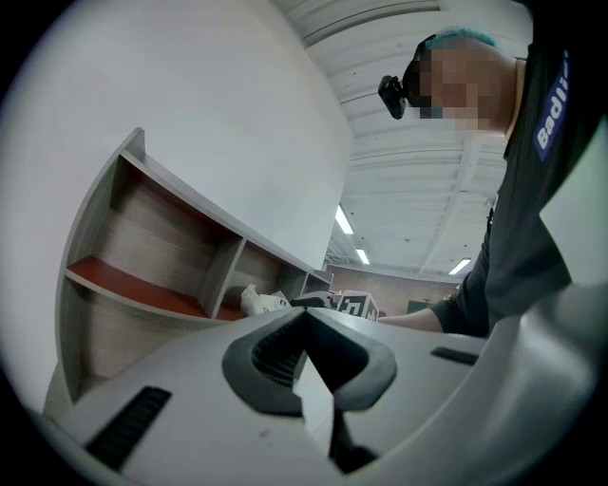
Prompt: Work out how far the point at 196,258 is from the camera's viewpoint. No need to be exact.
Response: 0.34 m

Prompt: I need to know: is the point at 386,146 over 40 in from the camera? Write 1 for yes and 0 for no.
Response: 1

